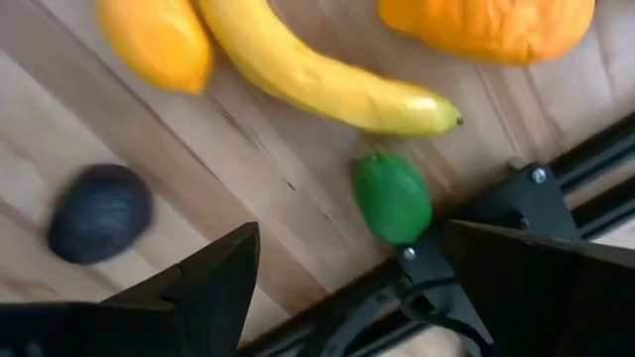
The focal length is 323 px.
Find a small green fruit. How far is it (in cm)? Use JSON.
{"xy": [390, 197], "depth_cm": 20.2}
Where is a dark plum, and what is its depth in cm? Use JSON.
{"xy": [100, 215], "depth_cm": 20.6}
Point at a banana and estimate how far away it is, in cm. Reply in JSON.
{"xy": [317, 74], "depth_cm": 17.4}
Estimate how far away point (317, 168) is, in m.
0.239
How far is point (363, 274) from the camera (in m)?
0.283
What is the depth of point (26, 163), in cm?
22.0
